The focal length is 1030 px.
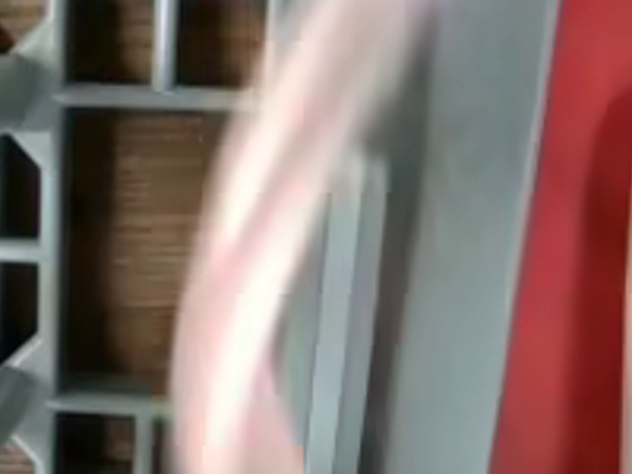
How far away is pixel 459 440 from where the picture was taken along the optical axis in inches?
3.57

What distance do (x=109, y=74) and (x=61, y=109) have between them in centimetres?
1.0

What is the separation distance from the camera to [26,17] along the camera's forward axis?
0.17 metres

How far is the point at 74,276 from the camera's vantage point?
17.9 cm

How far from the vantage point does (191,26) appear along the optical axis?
171 mm

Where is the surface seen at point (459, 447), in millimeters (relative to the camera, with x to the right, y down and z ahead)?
(12, 18, 91)

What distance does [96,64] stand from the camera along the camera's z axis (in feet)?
0.56

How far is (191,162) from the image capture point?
17.9 cm

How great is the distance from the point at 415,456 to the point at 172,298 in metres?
0.10

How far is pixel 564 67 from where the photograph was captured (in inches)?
7.42

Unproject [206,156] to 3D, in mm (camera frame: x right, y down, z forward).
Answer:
(-19, -14, 179)

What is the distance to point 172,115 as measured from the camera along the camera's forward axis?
176 millimetres

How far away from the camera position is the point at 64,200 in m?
0.17

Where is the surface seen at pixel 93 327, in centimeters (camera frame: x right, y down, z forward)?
(-4.0, 1.6, 18.1)
